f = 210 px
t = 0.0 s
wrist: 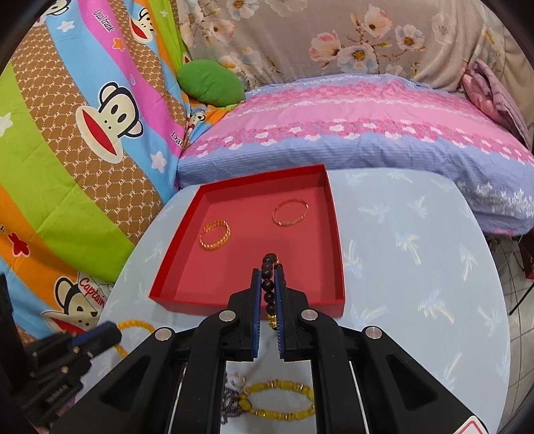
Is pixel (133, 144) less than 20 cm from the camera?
No.
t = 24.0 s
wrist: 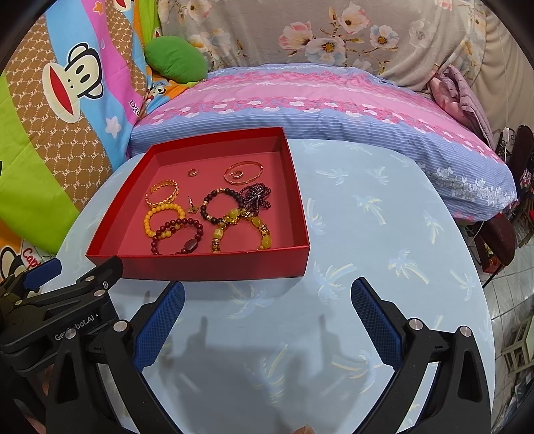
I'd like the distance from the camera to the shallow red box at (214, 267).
Approximately 17.5 cm.
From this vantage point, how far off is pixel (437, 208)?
Approximately 24.3 cm.
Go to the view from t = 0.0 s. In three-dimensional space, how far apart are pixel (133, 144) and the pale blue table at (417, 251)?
Approximately 61.1 cm.
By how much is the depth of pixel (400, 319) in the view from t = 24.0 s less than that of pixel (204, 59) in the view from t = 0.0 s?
73.9 cm.
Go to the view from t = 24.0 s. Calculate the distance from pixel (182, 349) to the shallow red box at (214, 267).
Approximately 8.6 cm.
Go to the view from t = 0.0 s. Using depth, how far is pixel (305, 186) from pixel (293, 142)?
Approximately 14.5 cm.
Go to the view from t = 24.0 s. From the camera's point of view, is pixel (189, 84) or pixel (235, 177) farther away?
Pixel (189, 84).
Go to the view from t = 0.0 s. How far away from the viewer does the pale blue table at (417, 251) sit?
Approximately 22.4 cm.
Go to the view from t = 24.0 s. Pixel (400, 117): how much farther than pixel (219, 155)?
Approximately 7.3 cm.
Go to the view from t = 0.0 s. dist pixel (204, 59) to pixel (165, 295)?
Approximately 114.1 cm.
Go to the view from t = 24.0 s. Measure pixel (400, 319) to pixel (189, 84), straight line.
Approximately 98.5 cm.
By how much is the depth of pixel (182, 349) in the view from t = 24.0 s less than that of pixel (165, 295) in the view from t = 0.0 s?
11.0 cm.
